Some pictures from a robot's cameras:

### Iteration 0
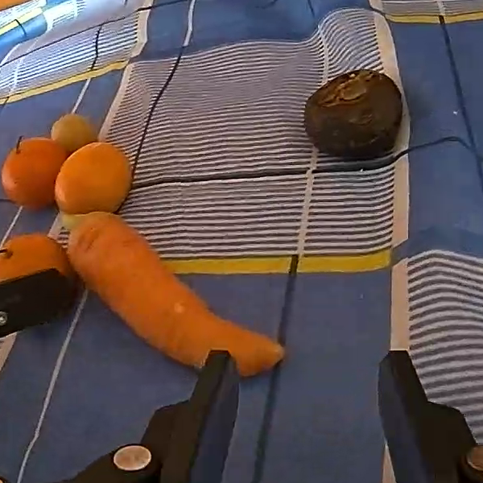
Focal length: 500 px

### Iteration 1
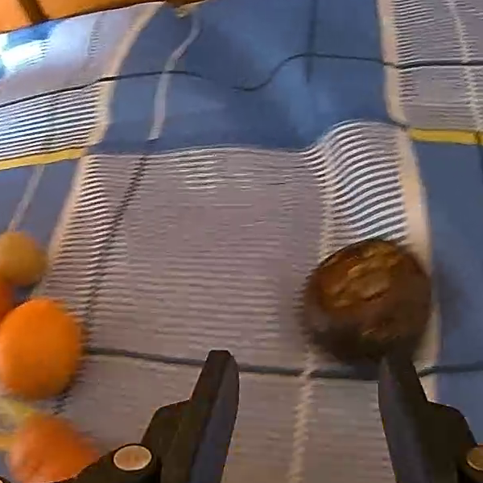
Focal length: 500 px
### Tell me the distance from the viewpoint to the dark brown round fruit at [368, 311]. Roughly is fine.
The dark brown round fruit at [368, 311] is at a depth of 149 mm.

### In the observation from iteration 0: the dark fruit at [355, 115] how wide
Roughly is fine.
A gripper closing on the dark fruit at [355, 115] needs an opening of about 42 mm.

